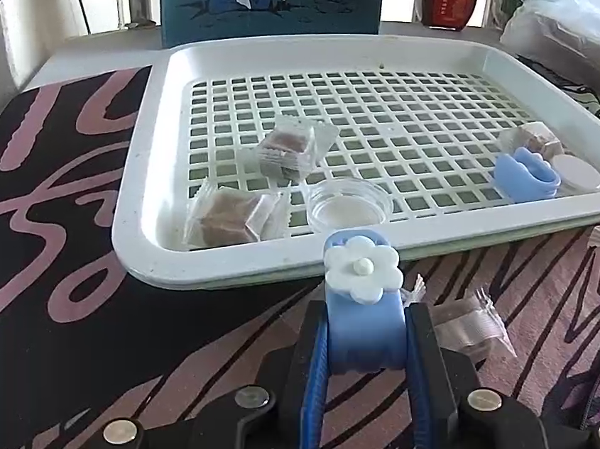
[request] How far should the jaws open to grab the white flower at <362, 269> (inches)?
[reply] about 0.8 in
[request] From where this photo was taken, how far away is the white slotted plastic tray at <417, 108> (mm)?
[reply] about 320 mm
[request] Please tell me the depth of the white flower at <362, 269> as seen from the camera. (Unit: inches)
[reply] about 4.6 in
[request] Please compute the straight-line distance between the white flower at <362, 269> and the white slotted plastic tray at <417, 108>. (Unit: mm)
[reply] about 225 mm
